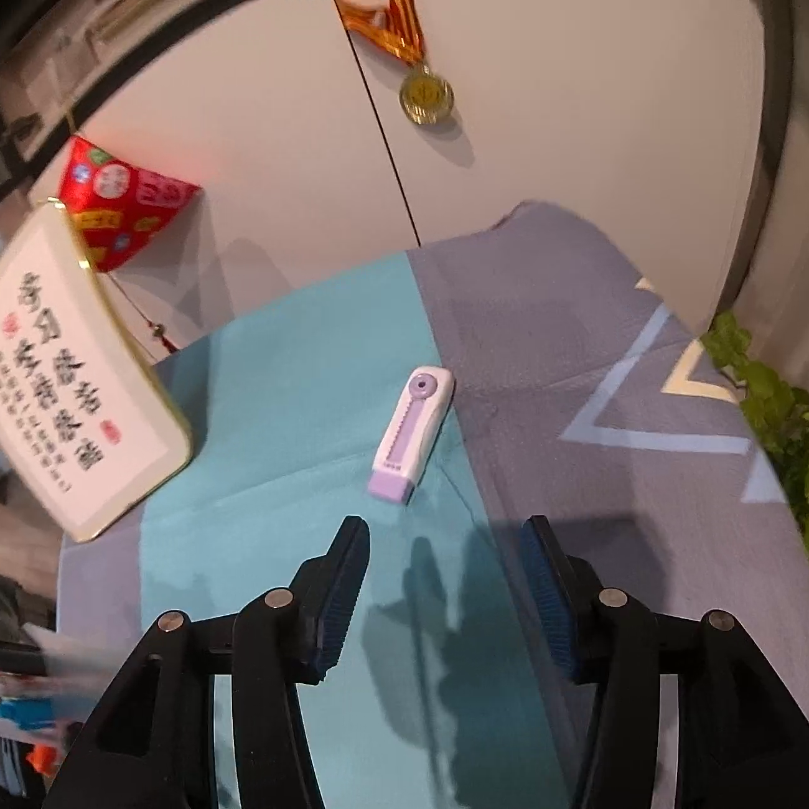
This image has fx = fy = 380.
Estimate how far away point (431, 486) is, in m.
0.192
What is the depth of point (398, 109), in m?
0.310
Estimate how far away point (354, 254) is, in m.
0.467
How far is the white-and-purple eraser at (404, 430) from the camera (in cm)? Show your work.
Actual size ≈ 2.6 cm
Edges: (389, 424), (434, 442)
Size in pixels = √((434 − 389)² + (442 − 424)²) = 48 px
Distance = focal length × actual size / size in pixels = 380 × 2.6 / 48 = 20.6 cm
